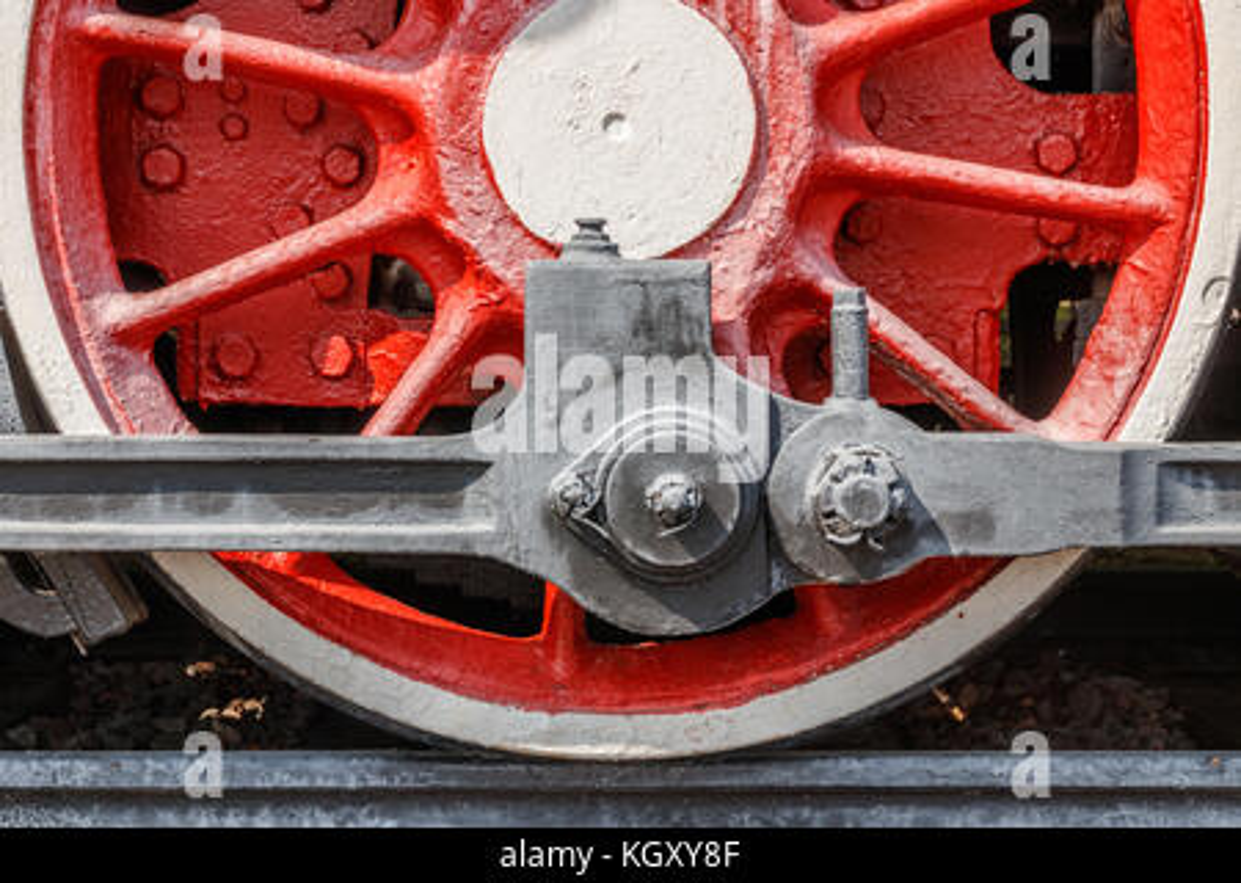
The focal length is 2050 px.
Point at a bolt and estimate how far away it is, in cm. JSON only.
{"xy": [859, 498], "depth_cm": 168.1}
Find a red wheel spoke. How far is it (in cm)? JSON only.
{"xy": [991, 186], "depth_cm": 189.5}
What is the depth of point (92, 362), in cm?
187.5
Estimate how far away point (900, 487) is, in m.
1.705
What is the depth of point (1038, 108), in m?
2.031
